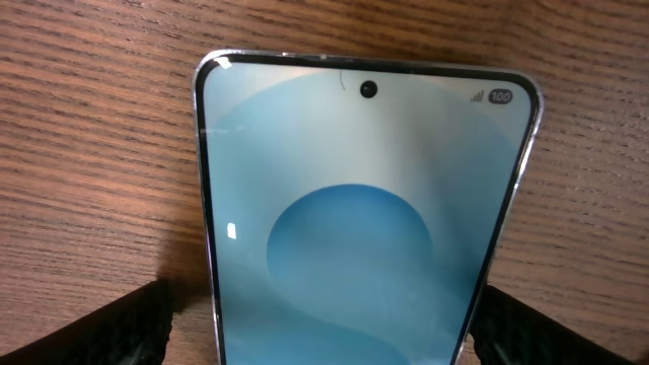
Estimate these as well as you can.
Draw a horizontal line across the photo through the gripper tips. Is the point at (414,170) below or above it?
Above.
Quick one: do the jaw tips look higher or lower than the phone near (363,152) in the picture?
Lower.
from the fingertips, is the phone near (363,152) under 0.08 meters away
Yep.
